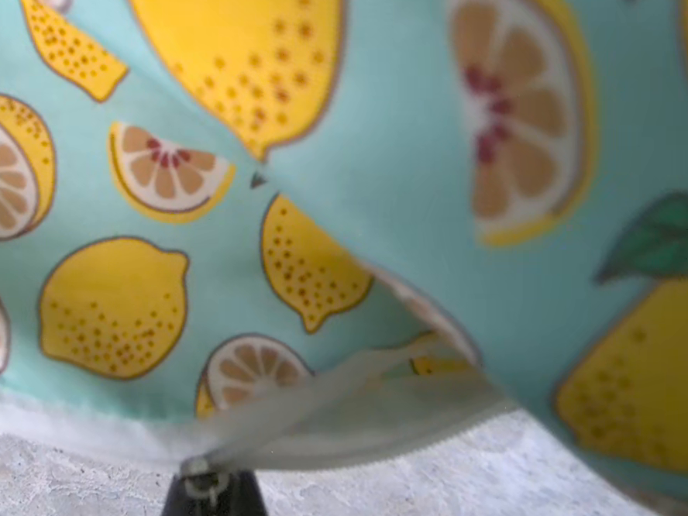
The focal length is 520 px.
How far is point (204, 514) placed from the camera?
3.16 inches

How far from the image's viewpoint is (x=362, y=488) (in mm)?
144

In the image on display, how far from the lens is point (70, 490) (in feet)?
0.609

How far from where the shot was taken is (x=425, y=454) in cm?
13.6

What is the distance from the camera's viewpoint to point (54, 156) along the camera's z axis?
0.277 feet

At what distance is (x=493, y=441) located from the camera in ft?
0.429

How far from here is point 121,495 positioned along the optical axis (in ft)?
0.579
